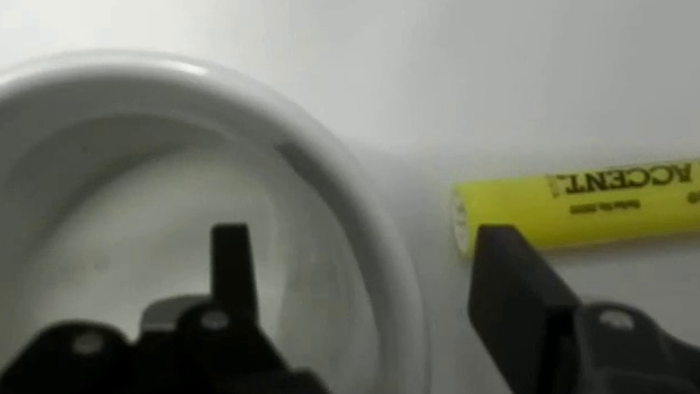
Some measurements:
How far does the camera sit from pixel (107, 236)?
The range from the camera to pixel (107, 236) is 20.1 centimetres.

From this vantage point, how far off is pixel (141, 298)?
The distance between the lens and pixel (141, 298) is 20.4 centimetres.

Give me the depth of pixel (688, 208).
The depth of pixel (688, 208) is 20.6 centimetres.

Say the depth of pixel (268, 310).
From the viewpoint of this photo, pixel (268, 310) is 20.5 centimetres away.

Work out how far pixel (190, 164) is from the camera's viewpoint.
Relative to the camera, pixel (190, 164) sits at a depth of 20.2 centimetres.

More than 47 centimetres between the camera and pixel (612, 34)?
no

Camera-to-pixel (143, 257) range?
The depth of pixel (143, 257) is 20.4 centimetres.

